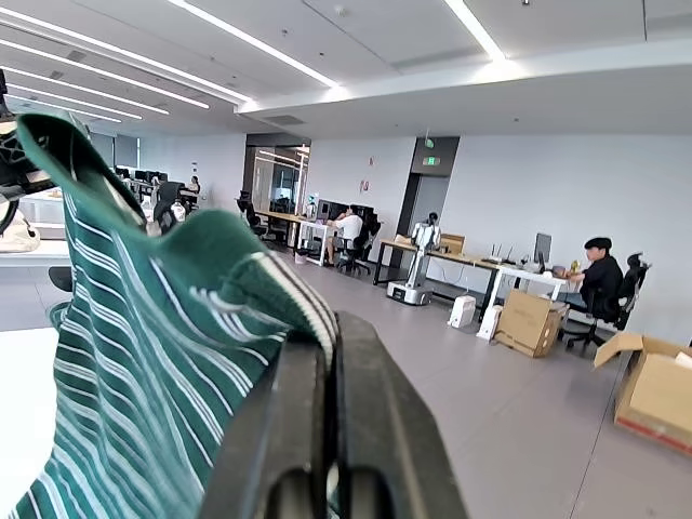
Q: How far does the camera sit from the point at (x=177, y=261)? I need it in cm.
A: 8.6
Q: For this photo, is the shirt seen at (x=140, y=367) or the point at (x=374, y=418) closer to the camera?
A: point at (x=374, y=418)
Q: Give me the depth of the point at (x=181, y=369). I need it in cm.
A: 11.3
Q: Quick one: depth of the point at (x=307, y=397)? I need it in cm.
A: 6.6
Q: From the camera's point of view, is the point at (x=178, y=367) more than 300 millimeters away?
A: No
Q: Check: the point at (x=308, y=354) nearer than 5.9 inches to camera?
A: Yes
